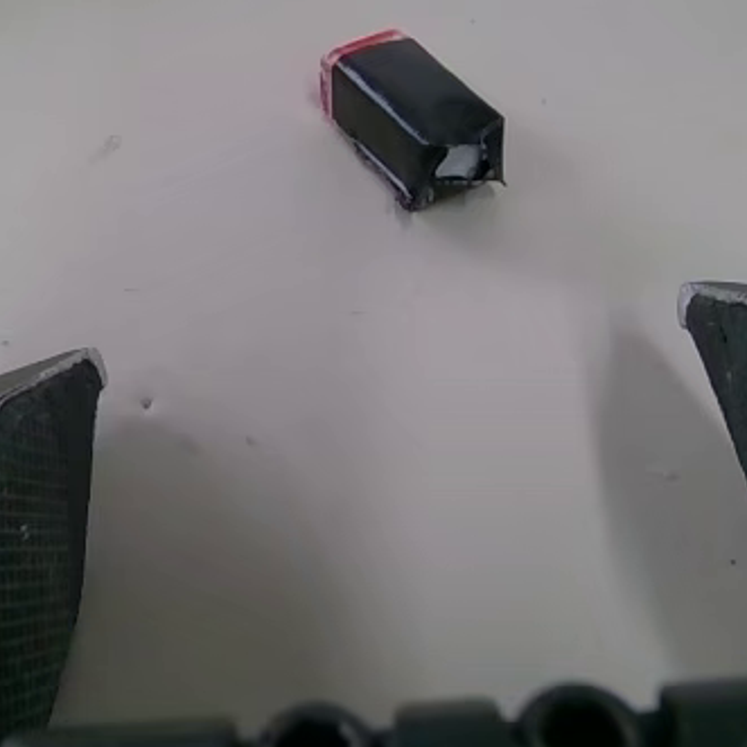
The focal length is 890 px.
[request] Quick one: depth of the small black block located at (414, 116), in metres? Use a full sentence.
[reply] The depth of the small black block located at (414, 116) is 0.123 m.
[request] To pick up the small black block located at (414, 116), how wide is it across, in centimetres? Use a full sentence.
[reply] A grasp on the small black block located at (414, 116) requires a jaw opening of about 1.8 cm.
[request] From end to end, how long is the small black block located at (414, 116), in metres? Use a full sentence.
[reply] The longest side of the small black block located at (414, 116) is approximately 0.029 m.
